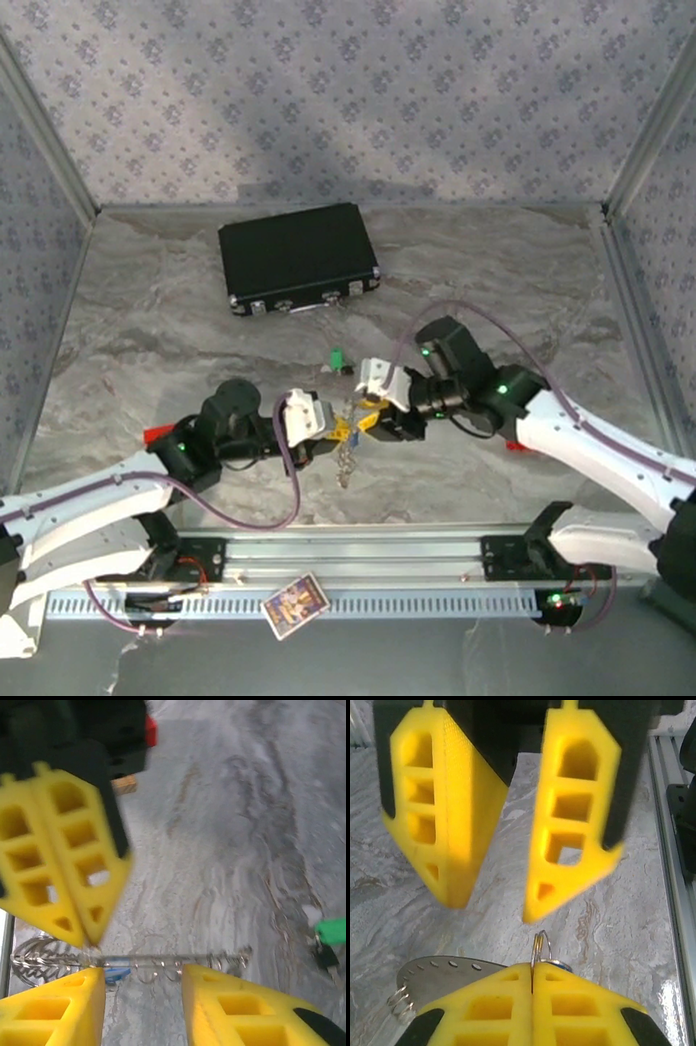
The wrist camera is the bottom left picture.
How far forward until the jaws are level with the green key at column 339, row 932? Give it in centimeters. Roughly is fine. 14
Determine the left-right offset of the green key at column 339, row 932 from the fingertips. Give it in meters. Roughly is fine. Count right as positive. +0.19
